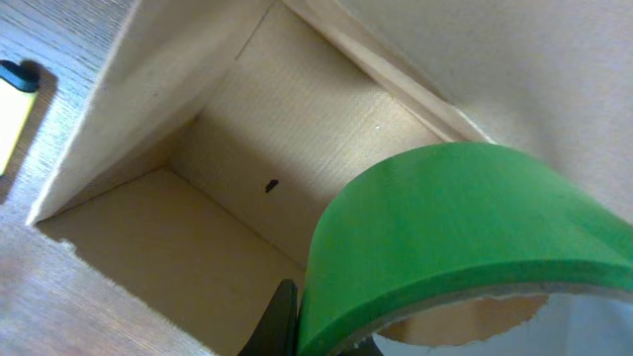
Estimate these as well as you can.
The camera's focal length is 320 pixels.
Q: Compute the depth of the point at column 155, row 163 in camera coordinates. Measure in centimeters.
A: 20.5 cm
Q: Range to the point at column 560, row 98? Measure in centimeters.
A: 18.6 cm
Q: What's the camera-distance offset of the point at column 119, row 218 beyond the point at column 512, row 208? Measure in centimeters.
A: 9.6 cm
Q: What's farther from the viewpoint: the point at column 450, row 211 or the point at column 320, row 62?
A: the point at column 320, row 62
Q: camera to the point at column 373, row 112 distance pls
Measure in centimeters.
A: 20.0 cm
